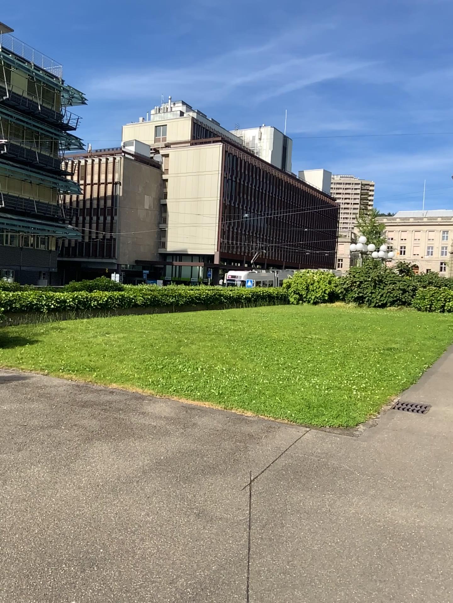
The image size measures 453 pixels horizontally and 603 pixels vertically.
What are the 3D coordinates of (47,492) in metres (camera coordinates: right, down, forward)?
(-1.17, 1.29, 3.28)

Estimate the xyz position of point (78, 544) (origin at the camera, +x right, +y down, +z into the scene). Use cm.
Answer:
(-80, 135, 271)

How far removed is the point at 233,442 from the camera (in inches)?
174

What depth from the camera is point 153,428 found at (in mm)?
4773

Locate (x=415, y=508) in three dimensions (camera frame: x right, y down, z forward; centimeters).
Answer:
(124, 140, 328)

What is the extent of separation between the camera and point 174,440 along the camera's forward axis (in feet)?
14.6

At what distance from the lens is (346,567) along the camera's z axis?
2.61 m

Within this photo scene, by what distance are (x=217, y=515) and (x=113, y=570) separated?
0.77 meters

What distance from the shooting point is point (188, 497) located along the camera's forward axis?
3326 millimetres

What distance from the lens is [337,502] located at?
11.0 feet

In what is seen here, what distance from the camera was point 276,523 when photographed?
305cm

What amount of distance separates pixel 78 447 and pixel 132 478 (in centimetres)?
78

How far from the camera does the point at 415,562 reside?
266 centimetres

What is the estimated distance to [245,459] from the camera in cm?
402
